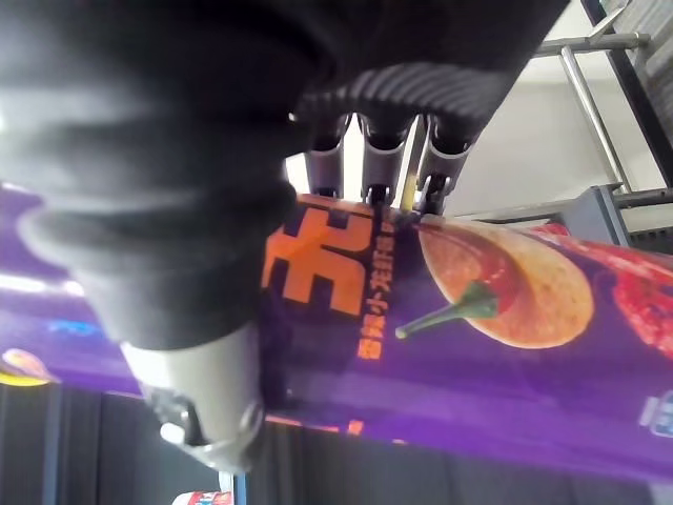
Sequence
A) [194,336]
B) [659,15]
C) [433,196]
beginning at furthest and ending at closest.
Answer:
[659,15], [433,196], [194,336]

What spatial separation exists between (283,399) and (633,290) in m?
0.101

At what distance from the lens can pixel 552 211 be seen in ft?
2.178

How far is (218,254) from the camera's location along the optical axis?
0.053 m

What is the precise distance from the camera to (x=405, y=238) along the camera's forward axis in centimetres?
9.4

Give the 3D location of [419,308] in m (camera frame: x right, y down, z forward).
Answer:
(0.024, 0.012, 0.084)

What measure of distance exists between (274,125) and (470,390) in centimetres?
7.6

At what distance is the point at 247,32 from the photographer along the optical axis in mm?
42

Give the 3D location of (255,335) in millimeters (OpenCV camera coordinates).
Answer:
(-16, 15, 70)

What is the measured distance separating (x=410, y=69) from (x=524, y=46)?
0.023 m

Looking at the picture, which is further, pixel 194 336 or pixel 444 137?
pixel 444 137

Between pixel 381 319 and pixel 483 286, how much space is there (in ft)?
0.100

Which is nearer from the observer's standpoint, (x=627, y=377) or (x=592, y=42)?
(x=627, y=377)

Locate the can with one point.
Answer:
(505, 305)

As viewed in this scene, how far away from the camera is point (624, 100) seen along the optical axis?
0.772 m

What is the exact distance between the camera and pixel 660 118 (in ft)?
2.436

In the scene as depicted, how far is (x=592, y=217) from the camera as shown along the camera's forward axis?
2.040ft

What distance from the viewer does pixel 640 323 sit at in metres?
0.083
